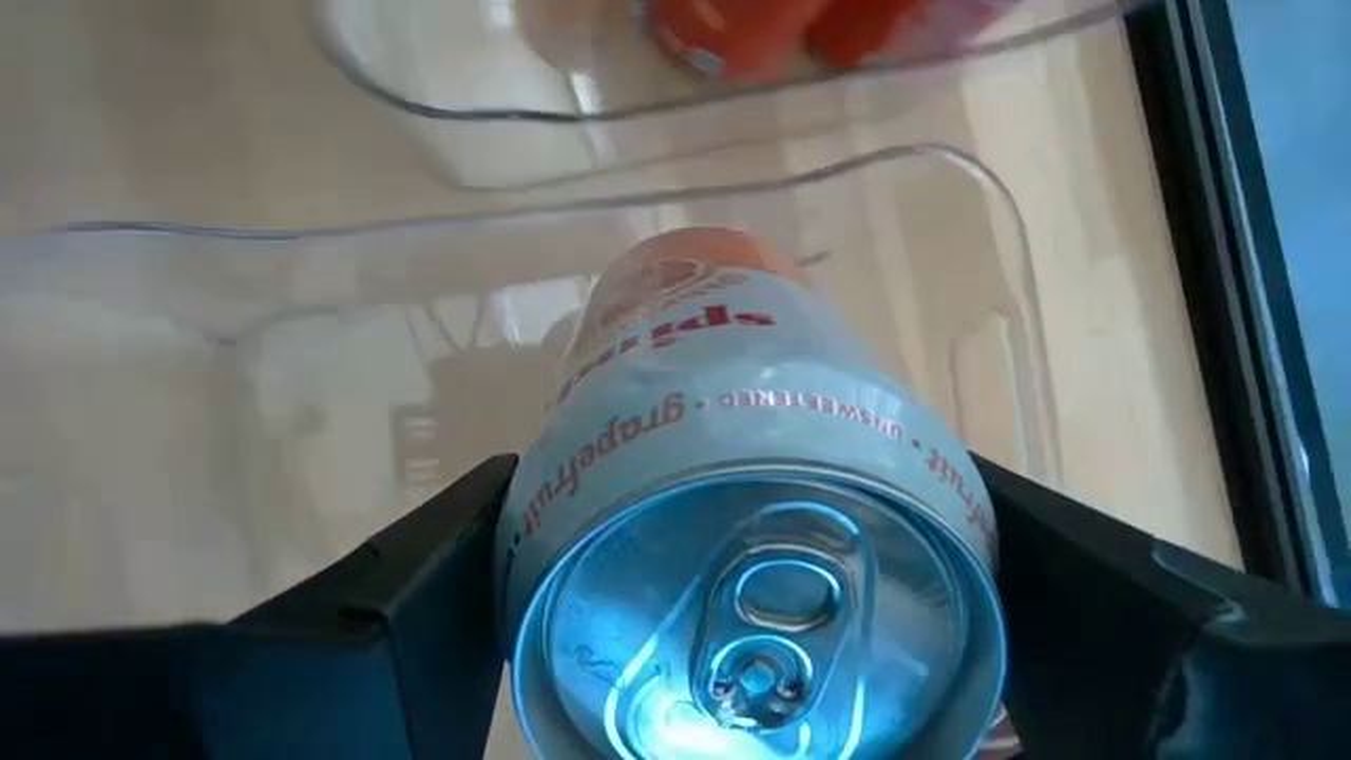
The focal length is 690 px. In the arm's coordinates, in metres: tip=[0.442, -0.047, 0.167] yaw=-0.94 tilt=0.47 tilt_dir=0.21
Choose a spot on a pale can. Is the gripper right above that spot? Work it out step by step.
Pale can: pixel (752, 613)
Going straight down, the gripper lands at: (741, 497)
Gap right in the image: about -0.007 m
Gap up in the image: about -0.010 m
Image right, in the arm's axes = (cos(yaw), sin(yaw)) = (cos(-0.94), sin(-0.94)) = (0.590, -0.808)
Image up, in the arm's axes = (-sin(yaw), cos(yaw)) = (0.808, 0.590)
Move = gap right * image right + gap up * image up = -0.007 * (0.590, -0.808) + (-0.010) * (0.808, 0.590) = (-0.012, 0.000) m
New position = tip + move = (0.442, -0.047) + (-0.012, 0.000) = (0.430, -0.047) m
Distance to move = sqrt((-0.012)^2 + 0.000^2) = 0.012 m
Lined up (within 0.02 m)? 0.012 < 0.02, so yes
